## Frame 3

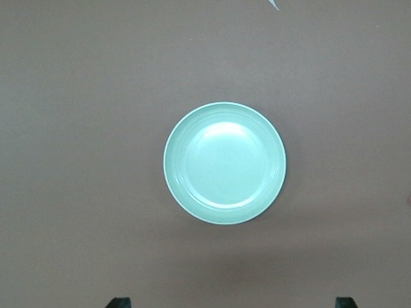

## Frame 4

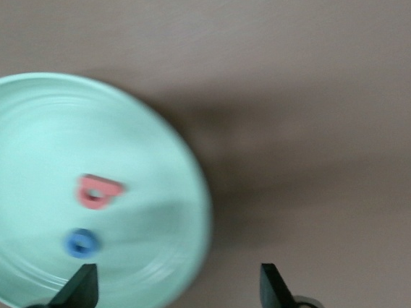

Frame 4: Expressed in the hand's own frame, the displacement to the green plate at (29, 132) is 10.6 cm to the left, 8.1 cm up and 3.5 cm forward.
